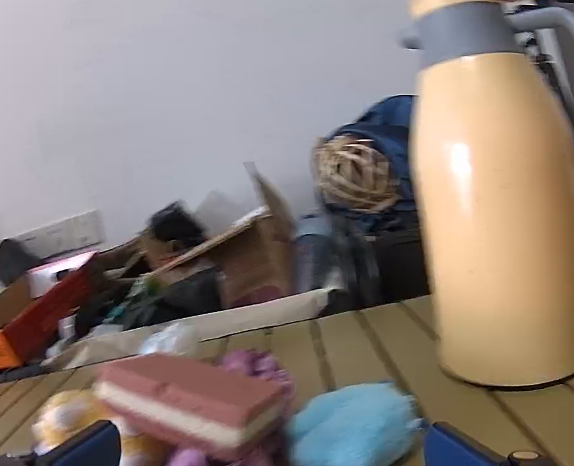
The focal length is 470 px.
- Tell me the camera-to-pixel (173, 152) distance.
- Roughly 1.163 meters
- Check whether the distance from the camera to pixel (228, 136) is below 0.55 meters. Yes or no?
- No
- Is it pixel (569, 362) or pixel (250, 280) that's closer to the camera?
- Pixel (569, 362)
